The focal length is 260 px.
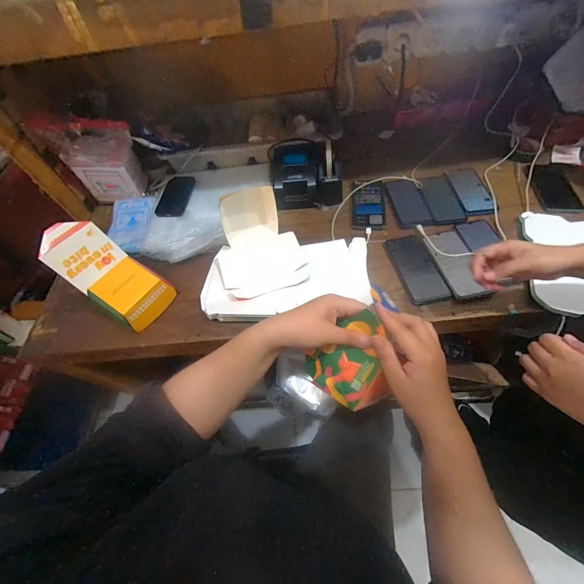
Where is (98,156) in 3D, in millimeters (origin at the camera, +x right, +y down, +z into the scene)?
(-429, -299, 580)

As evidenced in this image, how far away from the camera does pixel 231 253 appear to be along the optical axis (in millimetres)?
557

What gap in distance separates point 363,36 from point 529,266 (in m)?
0.723

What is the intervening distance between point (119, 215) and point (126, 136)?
0.609 feet

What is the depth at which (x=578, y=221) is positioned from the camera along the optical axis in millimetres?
530

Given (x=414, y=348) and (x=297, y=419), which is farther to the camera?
(x=297, y=419)

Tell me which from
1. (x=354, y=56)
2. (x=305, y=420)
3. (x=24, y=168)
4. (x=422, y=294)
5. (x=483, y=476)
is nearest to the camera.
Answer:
(x=483, y=476)

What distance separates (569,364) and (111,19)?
73.8cm

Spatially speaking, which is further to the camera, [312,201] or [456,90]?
[456,90]

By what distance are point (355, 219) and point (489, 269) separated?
1.001ft

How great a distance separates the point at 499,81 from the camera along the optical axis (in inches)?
26.88

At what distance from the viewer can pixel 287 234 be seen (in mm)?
575

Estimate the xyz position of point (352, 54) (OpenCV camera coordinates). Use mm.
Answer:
(163, -641, 707)

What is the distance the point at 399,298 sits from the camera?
49.6cm

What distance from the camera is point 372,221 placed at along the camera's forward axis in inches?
23.84

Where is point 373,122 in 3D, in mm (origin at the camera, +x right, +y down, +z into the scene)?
(251, -523, 807)

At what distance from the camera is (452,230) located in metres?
0.568

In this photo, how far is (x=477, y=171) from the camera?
2.154 ft

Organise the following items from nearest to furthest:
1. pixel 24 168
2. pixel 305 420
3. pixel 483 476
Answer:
pixel 483 476 < pixel 24 168 < pixel 305 420

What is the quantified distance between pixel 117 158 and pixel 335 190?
0.510m

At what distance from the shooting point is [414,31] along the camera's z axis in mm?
667

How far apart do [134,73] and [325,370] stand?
649mm

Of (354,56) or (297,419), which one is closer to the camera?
(354,56)
